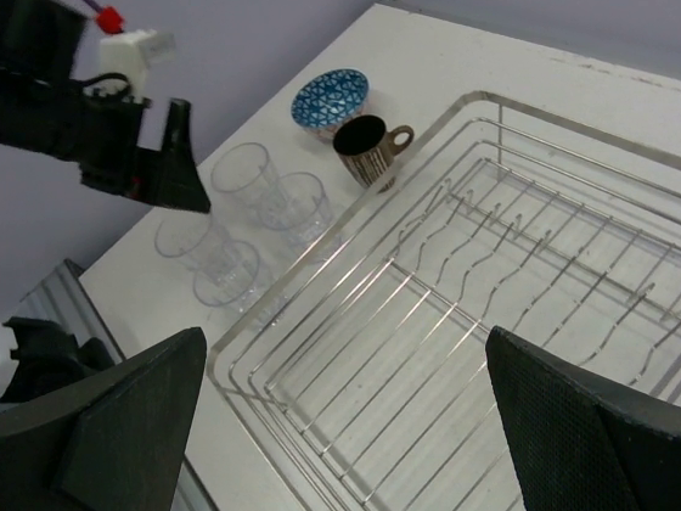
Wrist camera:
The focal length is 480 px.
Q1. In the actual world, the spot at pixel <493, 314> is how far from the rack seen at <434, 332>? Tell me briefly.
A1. About 6.2 cm, straight-line.

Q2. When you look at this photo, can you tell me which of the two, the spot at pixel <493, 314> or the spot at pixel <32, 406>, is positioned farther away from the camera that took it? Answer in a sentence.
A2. The spot at pixel <493, 314> is the more distant one.

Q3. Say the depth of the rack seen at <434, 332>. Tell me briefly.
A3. Looks like 49.4 cm.

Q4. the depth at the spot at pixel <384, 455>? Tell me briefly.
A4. Roughly 44.6 cm from the viewpoint.

